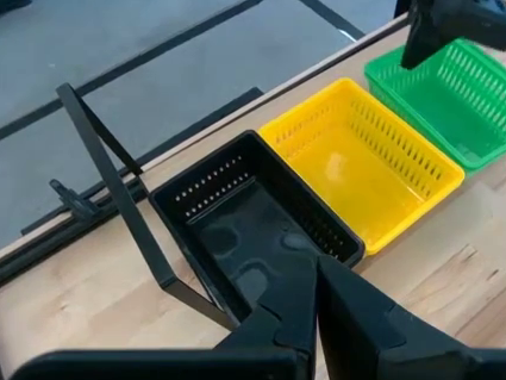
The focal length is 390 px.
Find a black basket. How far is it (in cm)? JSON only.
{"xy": [248, 219], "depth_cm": 40.6}
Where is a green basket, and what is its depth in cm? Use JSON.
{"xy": [460, 97], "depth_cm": 46.5}
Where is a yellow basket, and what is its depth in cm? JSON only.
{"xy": [375, 170], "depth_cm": 43.4}
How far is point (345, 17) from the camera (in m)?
1.905
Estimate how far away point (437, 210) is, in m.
0.428
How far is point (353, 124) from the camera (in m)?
0.445
